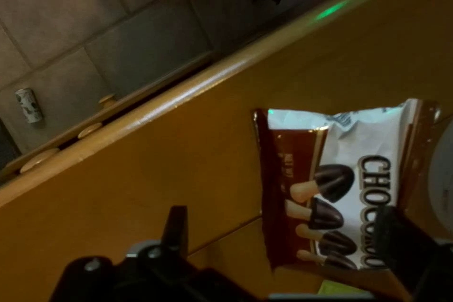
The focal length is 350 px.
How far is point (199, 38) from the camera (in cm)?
101.2
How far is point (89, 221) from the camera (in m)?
0.20
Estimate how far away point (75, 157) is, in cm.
19.0
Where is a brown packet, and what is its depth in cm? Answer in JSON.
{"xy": [346, 155], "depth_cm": 17.1}
